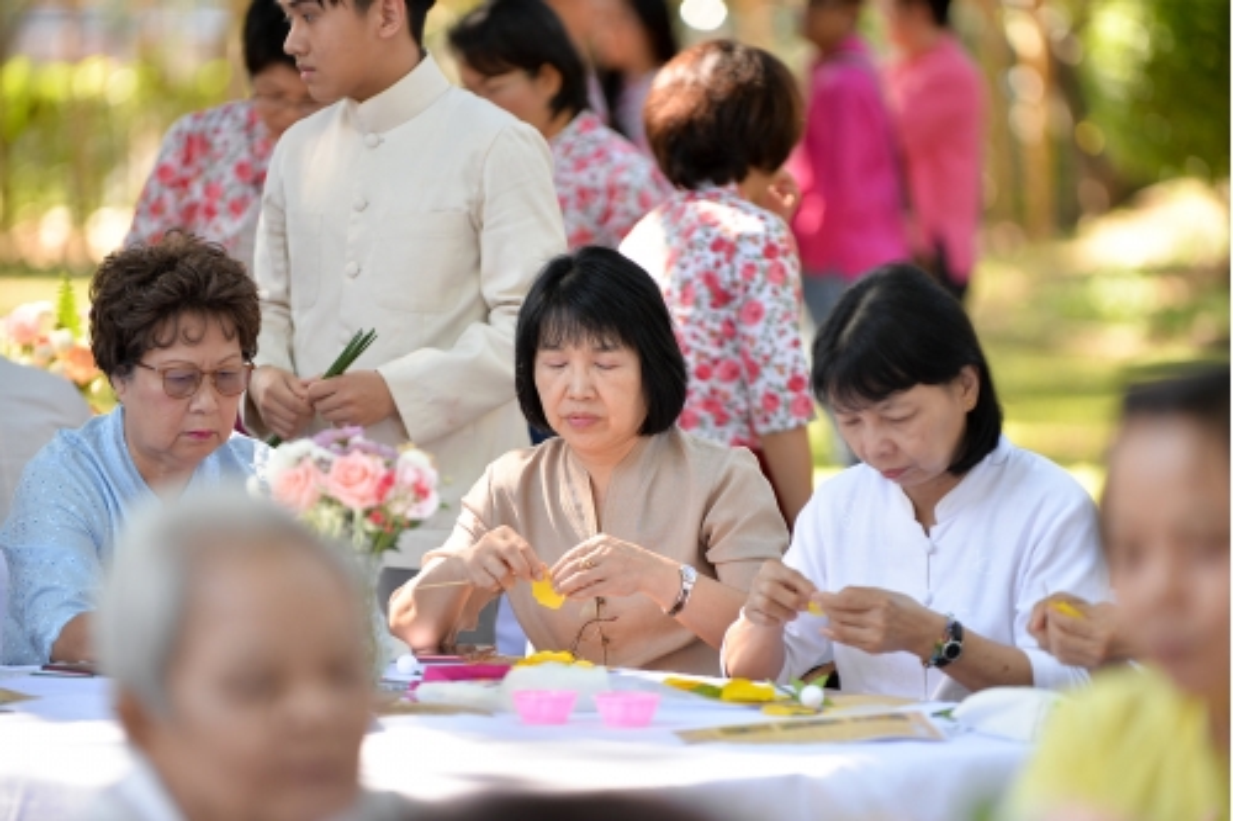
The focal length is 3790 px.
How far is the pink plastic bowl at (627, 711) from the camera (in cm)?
511.3
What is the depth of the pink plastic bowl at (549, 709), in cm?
520.9
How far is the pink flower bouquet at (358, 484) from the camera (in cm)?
524.3
